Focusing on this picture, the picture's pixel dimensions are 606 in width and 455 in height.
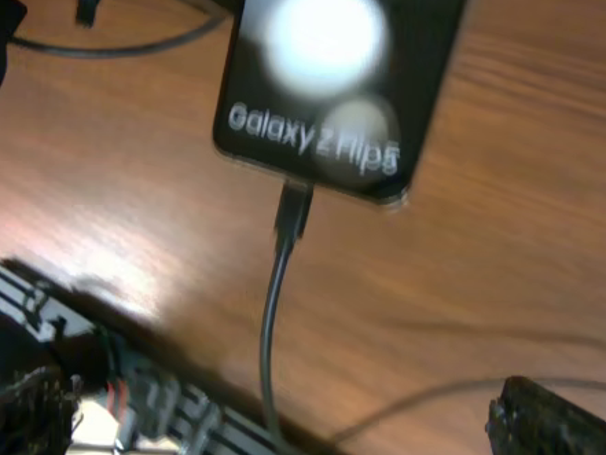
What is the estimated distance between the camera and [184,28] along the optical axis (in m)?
0.46

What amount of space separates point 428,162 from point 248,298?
19.8 cm

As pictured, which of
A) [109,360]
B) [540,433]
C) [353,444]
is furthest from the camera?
[109,360]

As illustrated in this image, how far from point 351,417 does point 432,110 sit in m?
0.31

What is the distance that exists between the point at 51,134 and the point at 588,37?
0.54 metres

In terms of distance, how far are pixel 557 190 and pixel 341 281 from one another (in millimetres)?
177

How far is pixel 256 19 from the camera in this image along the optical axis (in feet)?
0.47

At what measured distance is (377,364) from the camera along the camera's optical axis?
1.205 feet

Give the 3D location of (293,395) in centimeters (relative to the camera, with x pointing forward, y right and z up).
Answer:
(39.1, -0.9, -14.8)

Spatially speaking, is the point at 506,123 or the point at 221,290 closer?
the point at 506,123

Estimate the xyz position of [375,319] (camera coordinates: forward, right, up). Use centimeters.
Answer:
(37.0, 6.0, -7.6)

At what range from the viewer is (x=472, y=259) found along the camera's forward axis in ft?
1.14

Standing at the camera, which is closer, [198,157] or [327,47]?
[327,47]

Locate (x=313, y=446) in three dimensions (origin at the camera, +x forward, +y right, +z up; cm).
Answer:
(38.1, 0.9, -18.8)

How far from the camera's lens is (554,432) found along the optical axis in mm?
76

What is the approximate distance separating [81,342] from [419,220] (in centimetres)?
32.3

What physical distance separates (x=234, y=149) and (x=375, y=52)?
0.06m

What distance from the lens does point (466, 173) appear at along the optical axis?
352mm

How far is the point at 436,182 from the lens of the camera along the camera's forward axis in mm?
360

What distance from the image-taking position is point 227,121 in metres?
0.15

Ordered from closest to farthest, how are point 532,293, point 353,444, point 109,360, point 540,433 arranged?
point 540,433, point 532,293, point 353,444, point 109,360

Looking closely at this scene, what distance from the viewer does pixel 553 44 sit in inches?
13.29

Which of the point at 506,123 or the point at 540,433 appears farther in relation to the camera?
the point at 506,123
